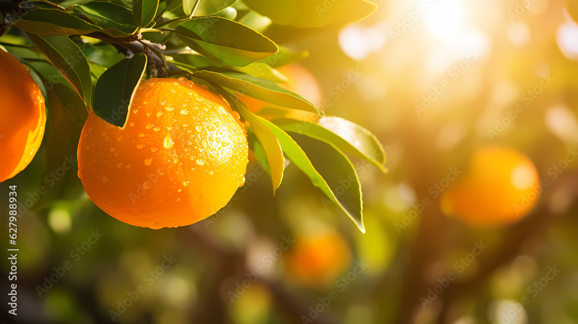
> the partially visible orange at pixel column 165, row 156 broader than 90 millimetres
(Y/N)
N
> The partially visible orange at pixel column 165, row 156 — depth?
199 millimetres
